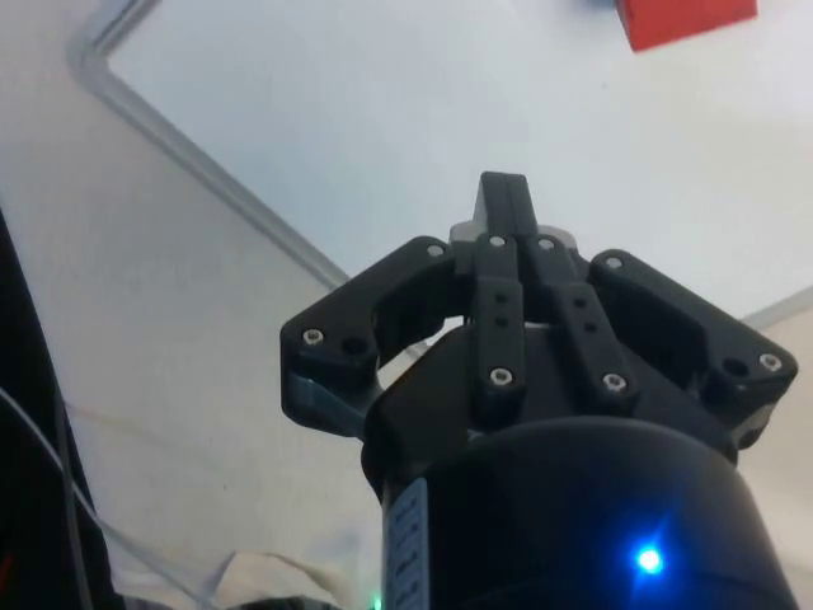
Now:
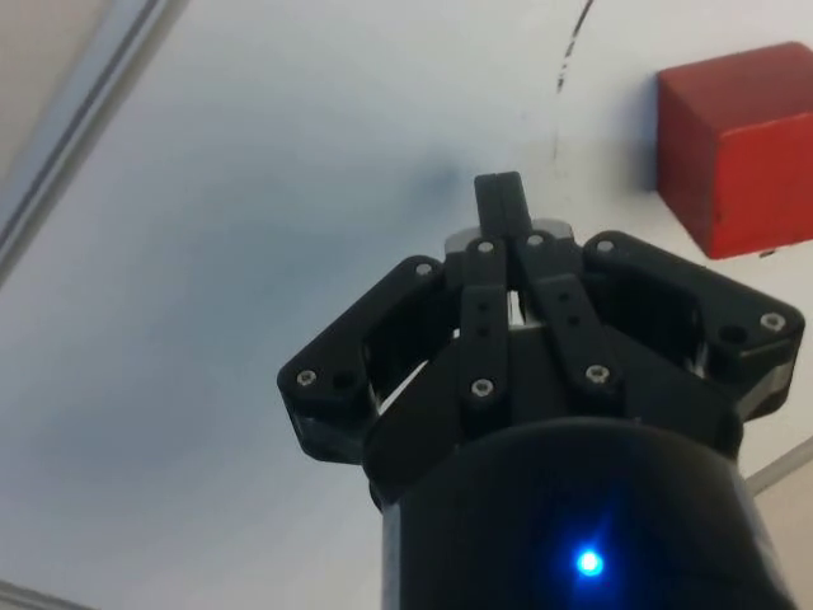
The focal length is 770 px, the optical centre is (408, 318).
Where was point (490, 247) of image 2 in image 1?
moved
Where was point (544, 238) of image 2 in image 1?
moved
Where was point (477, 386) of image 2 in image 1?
moved
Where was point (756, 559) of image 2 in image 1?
on the gripper
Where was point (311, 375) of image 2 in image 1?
moved
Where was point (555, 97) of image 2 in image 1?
out of view
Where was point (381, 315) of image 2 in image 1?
moved
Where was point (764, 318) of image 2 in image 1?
moved
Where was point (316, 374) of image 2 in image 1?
moved
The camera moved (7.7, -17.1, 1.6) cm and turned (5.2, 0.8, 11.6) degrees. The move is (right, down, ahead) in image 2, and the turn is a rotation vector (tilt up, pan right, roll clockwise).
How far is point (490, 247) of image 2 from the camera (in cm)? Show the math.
Match in image 1: it moved, so can't triangulate
Estimated depth ~ 18.6 cm
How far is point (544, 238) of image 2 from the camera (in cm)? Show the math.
Match in image 1: it moved, so can't triangulate
Estimated depth ~ 18.8 cm
